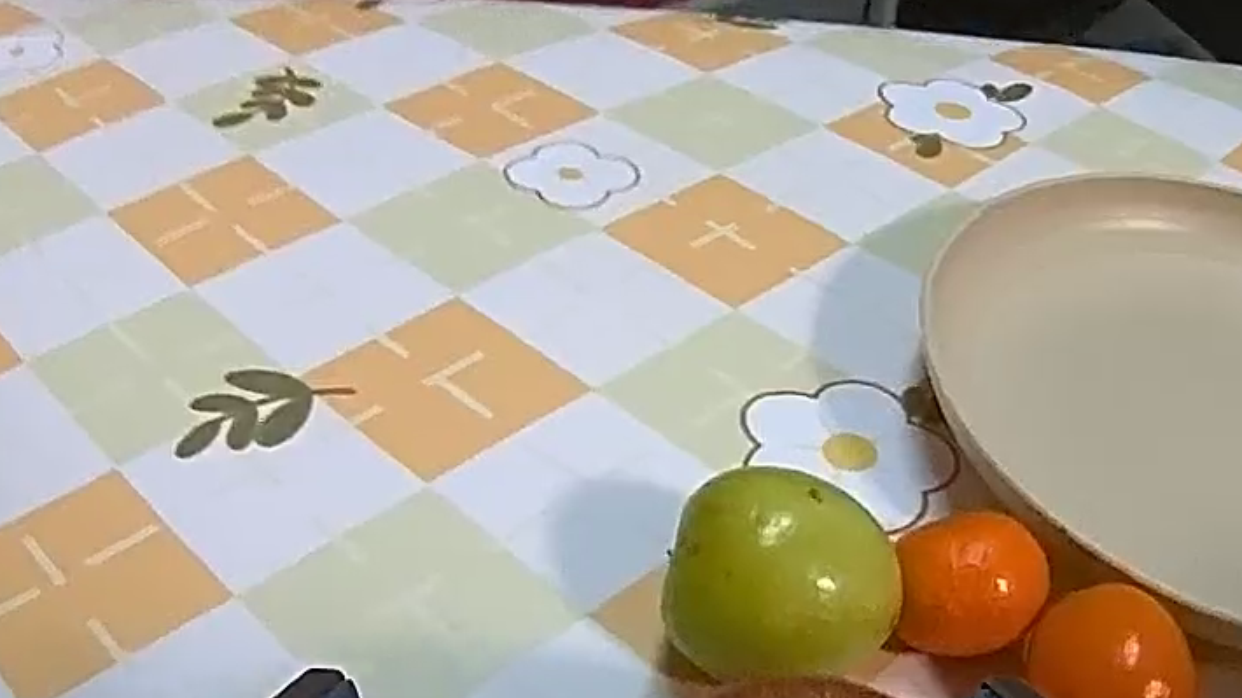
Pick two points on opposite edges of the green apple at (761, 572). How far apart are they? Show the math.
Physical size: about 4.6 cm
Endpoints: (667, 572), (898, 572)
Size in pixels = 898 - 667 = 231 px
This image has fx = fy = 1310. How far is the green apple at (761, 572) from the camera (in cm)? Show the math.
Depth = focal length * physical size / size in pixels = 1310 * 4.6 / 231 = 26.1 cm
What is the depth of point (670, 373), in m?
0.352
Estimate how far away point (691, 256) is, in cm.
39.5
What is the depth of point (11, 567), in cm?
28.0
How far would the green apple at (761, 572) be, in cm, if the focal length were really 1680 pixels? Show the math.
Depth = focal length * physical size / size in pixels = 1680 * 4.6 / 231 = 33.5 cm
